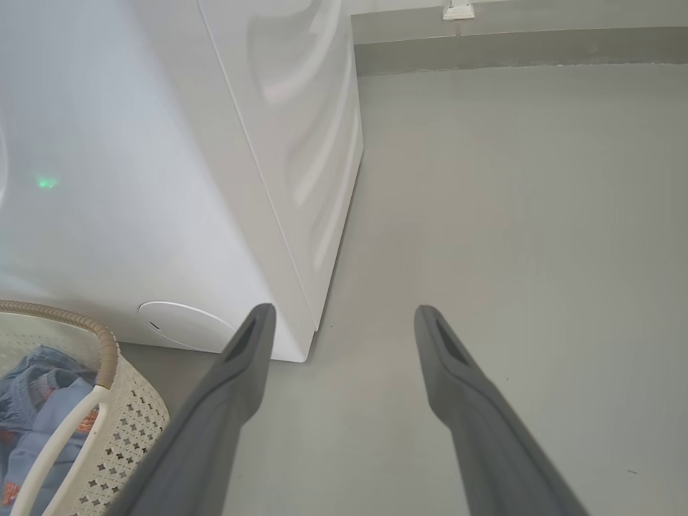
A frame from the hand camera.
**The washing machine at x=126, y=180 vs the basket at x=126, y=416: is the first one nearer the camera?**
Yes.

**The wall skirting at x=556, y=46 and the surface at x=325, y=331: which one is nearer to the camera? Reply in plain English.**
In the depth comparison of the wall skirting at x=556, y=46 and the surface at x=325, y=331, the closer one is the surface at x=325, y=331.

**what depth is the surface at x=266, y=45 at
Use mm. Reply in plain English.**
The surface at x=266, y=45 is at a depth of 247mm.

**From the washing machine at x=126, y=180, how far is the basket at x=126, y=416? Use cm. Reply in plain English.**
The segment joining the washing machine at x=126, y=180 and the basket at x=126, y=416 has a length of 20.4cm.

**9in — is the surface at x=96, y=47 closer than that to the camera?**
Yes.

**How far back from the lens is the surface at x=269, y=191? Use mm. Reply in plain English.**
The surface at x=269, y=191 is at a depth of 263mm.

